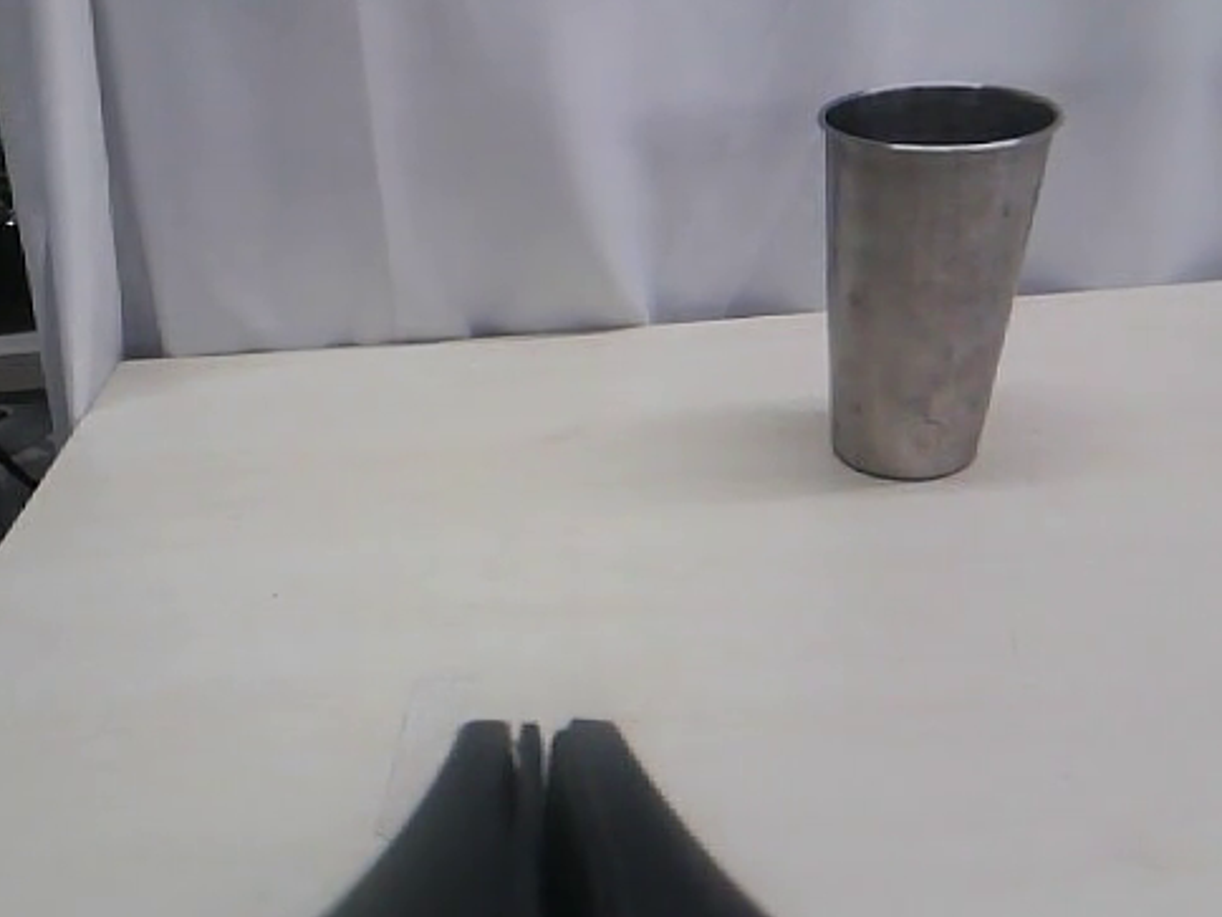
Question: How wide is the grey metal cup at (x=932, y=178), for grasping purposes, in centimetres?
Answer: 7.0 cm.

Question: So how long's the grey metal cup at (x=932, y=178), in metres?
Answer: 0.158 m.

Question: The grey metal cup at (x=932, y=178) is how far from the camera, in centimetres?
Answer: 44.4 cm.

